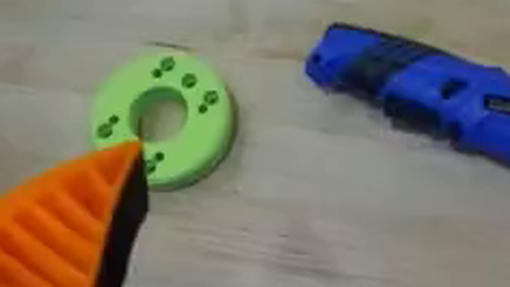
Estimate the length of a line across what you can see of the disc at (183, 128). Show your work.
Actual span ≈ 9.4 cm
Endpoints: (109, 75), (225, 158)
Span in pixels = √((225 − 109)² + (158 − 75)²) = 143 px
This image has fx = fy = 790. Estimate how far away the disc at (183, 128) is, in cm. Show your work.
Depth = focal length × actual span ÷ span in pixels = 790 × 9.4 ÷ 143 = 51.9 cm
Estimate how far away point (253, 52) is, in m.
0.527
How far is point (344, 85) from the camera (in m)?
0.491
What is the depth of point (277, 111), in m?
0.509
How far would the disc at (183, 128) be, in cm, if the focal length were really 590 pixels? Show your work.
Depth = focal length × actual span ÷ span in pixels = 590 × 9.4 ÷ 143 = 38.8 cm
